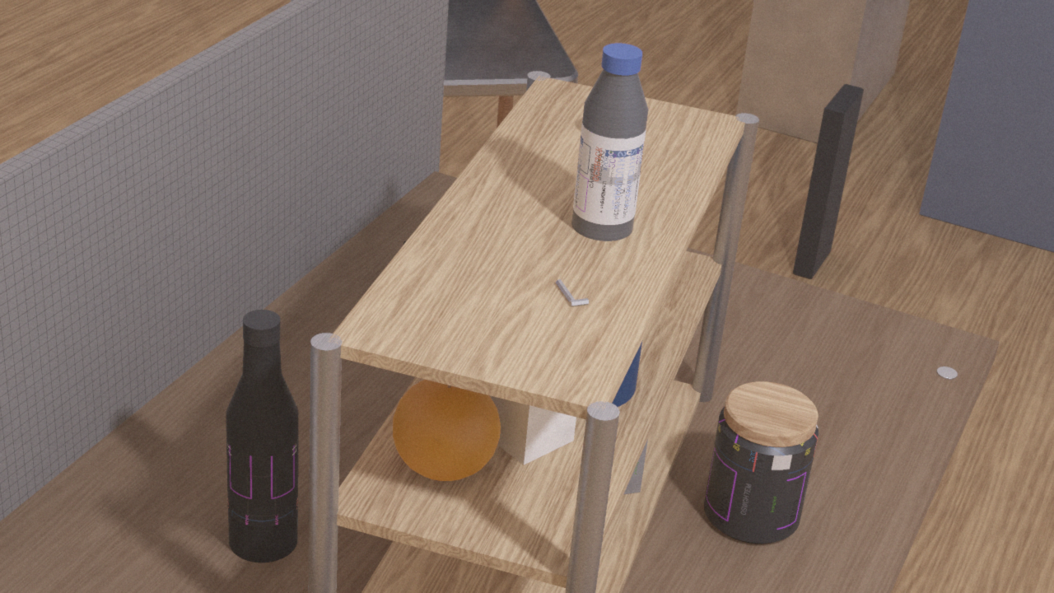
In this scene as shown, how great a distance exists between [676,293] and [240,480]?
1.449ft

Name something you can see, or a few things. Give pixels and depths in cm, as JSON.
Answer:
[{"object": "jar", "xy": [761, 462], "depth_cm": 143.7}]

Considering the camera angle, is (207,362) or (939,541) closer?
(207,362)

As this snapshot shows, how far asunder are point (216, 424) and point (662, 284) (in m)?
0.534

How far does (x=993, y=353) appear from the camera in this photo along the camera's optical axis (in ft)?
5.904

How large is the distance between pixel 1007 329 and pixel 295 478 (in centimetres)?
193.6

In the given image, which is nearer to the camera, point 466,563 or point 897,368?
point 466,563

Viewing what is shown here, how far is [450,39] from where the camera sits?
9.098ft

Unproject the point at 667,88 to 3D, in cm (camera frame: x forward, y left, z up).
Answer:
(378.6, -32.4, 47.9)

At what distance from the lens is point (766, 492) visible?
145.3cm

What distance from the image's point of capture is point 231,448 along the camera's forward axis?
4.480 feet

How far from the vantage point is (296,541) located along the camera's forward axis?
1436mm

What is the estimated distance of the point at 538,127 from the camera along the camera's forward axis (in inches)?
57.82

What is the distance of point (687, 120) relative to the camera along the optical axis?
1505mm

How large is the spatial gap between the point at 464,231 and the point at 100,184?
34.7 cm

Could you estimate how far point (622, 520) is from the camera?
4.880 ft

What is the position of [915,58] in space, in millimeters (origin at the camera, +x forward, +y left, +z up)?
(4052, -958, 586)

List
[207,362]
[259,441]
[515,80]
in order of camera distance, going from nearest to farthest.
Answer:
1. [259,441]
2. [207,362]
3. [515,80]
